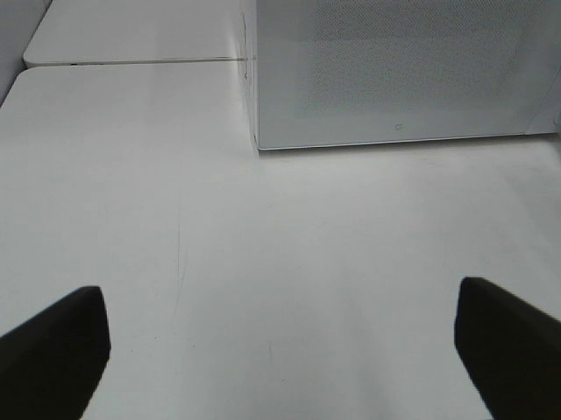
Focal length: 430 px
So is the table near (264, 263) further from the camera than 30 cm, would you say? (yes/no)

Yes

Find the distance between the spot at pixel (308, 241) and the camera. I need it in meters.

Depth: 0.450 m.

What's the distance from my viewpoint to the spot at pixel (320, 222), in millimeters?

Roughly 466 mm.

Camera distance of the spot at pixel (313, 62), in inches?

17.3 in from the camera.

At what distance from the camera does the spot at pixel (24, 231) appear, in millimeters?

I'd estimate 452 mm.

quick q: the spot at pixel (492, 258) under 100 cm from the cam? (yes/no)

Yes

